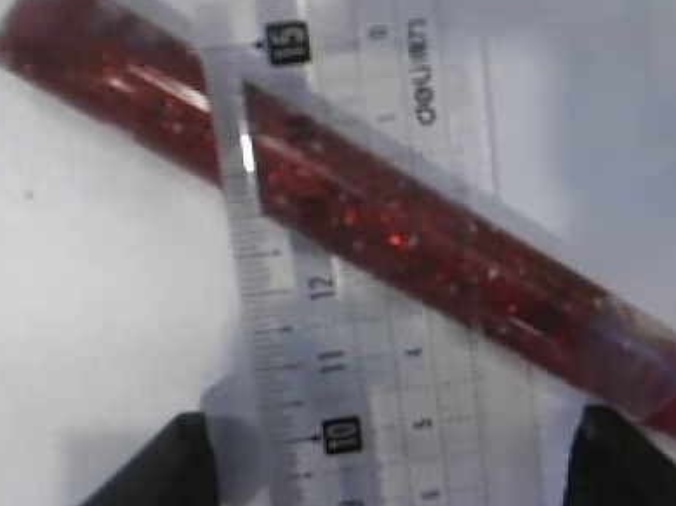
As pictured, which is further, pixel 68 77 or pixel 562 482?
pixel 562 482

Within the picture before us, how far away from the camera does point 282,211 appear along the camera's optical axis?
110 millimetres

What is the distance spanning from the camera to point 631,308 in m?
0.12

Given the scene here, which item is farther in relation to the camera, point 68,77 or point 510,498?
point 510,498

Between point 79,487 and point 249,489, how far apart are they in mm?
24

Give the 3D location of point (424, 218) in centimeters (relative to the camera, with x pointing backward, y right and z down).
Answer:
(-11.0, 1.1, -0.5)

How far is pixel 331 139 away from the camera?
0.11m

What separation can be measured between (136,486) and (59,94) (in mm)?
48

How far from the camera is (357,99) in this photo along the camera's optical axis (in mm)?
116

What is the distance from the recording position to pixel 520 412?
12.6cm

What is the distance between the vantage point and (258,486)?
12.7cm

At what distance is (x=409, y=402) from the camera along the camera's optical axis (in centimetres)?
11.8

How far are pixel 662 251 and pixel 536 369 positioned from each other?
0.03 m

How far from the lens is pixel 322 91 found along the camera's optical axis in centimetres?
11.5

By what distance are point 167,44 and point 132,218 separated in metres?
0.03

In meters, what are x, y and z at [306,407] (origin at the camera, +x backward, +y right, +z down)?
(-0.117, -0.004, 0.021)
